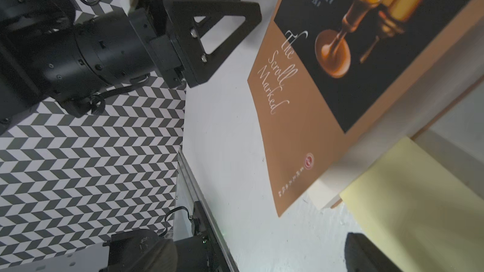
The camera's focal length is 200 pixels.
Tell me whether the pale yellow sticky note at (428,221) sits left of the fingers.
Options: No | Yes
No

